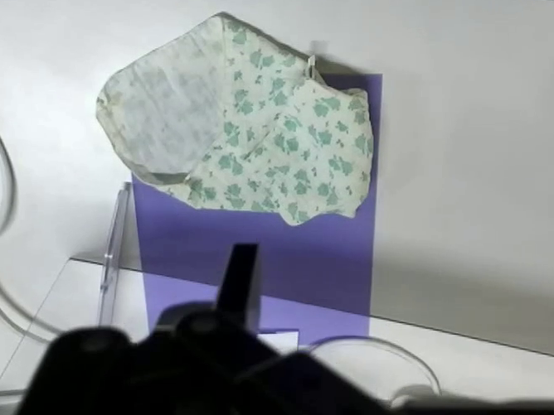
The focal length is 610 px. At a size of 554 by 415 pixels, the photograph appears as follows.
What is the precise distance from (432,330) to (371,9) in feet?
1.25

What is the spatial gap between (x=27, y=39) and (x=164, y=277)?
28.2 centimetres

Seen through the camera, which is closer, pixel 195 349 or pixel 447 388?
pixel 195 349

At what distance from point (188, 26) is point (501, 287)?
1.512ft

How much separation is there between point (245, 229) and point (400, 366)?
0.872 feet

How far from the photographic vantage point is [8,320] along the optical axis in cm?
70.5

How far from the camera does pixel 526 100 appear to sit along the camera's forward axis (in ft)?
2.04

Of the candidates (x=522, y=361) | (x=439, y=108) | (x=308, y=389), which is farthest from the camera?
(x=522, y=361)

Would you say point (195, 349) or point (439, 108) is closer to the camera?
point (195, 349)

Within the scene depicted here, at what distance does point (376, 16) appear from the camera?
0.59 metres

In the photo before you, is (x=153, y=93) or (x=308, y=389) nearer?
(x=308, y=389)

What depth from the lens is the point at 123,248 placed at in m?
0.68

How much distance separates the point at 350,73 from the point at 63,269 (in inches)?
14.85

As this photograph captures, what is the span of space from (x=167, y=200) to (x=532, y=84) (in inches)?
15.78

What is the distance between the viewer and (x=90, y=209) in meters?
0.66

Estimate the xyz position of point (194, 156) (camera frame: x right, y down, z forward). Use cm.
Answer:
(-8.4, -5.3, 63.3)

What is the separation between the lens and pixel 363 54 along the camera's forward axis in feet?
1.97

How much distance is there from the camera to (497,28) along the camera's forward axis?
0.59 meters

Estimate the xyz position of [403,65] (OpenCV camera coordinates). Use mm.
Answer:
(128, -144, 606)

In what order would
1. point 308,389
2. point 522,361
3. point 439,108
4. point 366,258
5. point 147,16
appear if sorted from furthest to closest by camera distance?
point 522,361, point 366,258, point 439,108, point 147,16, point 308,389

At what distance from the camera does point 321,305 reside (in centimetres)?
71.2

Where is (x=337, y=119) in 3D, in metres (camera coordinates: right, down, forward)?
(0.058, -0.084, 0.575)

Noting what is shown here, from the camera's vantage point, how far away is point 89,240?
67.3cm
